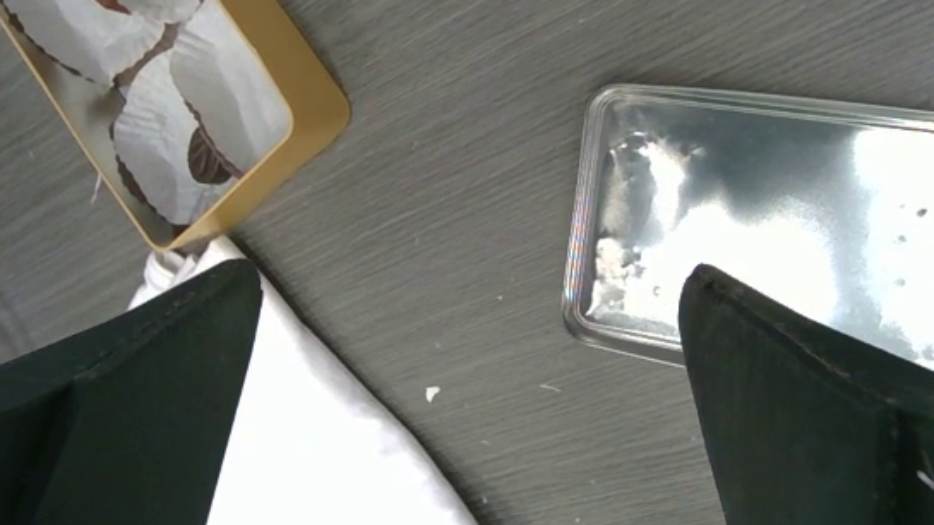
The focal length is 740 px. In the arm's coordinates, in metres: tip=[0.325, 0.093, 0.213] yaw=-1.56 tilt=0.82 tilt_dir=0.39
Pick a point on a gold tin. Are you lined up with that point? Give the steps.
Gold tin: at (309, 95)
Where the gripper would land if lowered vertically: (633, 176)
Gap right in the picture ≈ -0.148 m
Gap up in the picture ≈ 0.037 m
Picture right, in the arm's axes = (cos(yaw), sin(yaw)) = (cos(-1.56), sin(-1.56)) = (0.011, -1.000)
Picture up, in the arm's axes = (-sin(yaw), cos(yaw)) = (1.000, 0.011)
Move = gap right × picture right + gap up × picture up = -0.148 × (0.011, -1.000) + 0.037 × (1.000, 0.011) = (0.035, 0.148) m
Target = tip + move = (0.325, 0.093) + (0.035, 0.148) = (0.360, 0.241) m
Length of the move = √(0.035² + 0.148²) = 0.152 m
Lined up (within 0.02 m)? 0.152 ≥ 0.02, so no
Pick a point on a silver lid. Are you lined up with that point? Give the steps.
Silver lid: at (823, 215)
Where the gripper would land if lowered vertically: (633, 176)
Gap right in the picture ≈ 0.079 m
Gap up in the picture ≈ -0.014 m
Picture right, in the arm's axes = (cos(yaw), sin(yaw)) = (cos(-1.56), sin(-1.56)) = (0.011, -1.000)
Picture up, in the arm's axes = (-sin(yaw), cos(yaw)) = (1.000, 0.011)
Move = gap right × picture right + gap up × picture up = 0.079 × (0.011, -1.000) + (-0.014) × (1.000, 0.011) = (-0.013, -0.079) m
Target = tip + move = (0.325, 0.093) + (-0.013, -0.079) = (0.312, 0.014) m
Length of the move = √((-0.013)² + (-0.079)²) = 0.080 m
Lined up (within 0.02 m)? 0.080 ≥ 0.02, so no
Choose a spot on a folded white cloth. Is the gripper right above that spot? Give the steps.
Folded white cloth: at (326, 472)
Where the gripper would land if lowered vertically: (633, 176)
Gap right in the picture ≈ -0.157 m
Gap up in the picture ≈ -0.163 m
Picture right, in the arm's axes = (cos(yaw), sin(yaw)) = (cos(-1.56), sin(-1.56)) = (0.011, -1.000)
Picture up, in the arm's axes = (-sin(yaw), cos(yaw)) = (1.000, 0.011)
Move = gap right × picture right + gap up × picture up = -0.157 × (0.011, -1.000) + (-0.163) × (1.000, 0.011) = (-0.165, 0.155) m
Target = tip + move = (0.325, 0.093) + (-0.165, 0.155) = (0.160, 0.248) m
Length of the move = √((-0.165)² + 0.155²) = 0.226 m
Lined up (within 0.02 m)? 0.226 ≥ 0.02, so no
